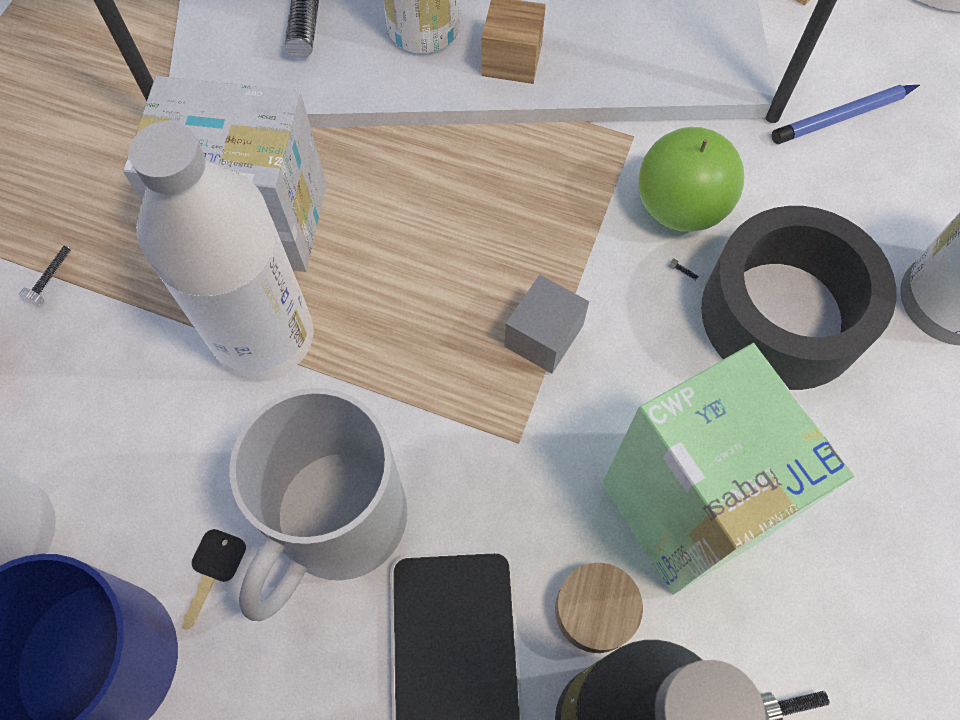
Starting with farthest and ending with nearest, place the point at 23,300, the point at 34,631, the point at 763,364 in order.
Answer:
the point at 23,300 → the point at 34,631 → the point at 763,364

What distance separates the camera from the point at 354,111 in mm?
616

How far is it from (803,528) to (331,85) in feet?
1.416

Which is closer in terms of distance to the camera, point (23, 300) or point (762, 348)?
point (762, 348)

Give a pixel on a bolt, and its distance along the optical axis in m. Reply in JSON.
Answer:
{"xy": [44, 279], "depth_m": 0.570}

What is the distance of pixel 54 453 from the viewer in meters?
0.535

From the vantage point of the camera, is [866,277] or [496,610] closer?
[496,610]

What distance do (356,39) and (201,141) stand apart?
18.9 cm

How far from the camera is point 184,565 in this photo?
509 millimetres

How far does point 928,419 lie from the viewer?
0.544 meters

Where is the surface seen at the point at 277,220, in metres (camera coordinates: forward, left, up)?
(0.525, 0.121, 0.083)

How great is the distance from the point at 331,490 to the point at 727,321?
258 mm

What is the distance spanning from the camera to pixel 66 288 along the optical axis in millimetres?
580

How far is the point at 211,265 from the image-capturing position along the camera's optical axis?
425mm

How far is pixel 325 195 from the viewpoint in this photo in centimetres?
60.6

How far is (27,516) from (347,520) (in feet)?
0.574

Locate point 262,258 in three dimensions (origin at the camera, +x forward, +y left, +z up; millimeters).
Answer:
(447, 111, 52)

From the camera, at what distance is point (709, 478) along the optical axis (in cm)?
38.9

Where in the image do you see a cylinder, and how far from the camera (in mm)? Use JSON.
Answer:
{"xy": [598, 608], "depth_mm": 479}
